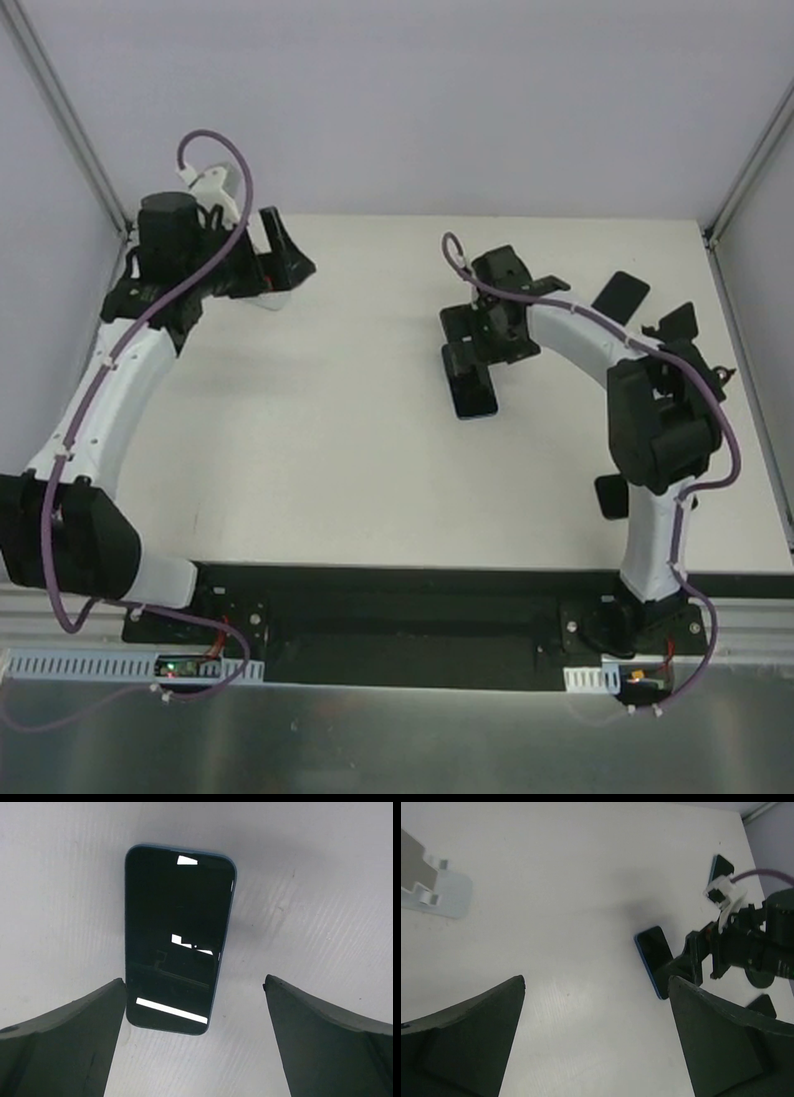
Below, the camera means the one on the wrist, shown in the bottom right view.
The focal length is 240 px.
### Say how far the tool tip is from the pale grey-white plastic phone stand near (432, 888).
roughly 0.28m

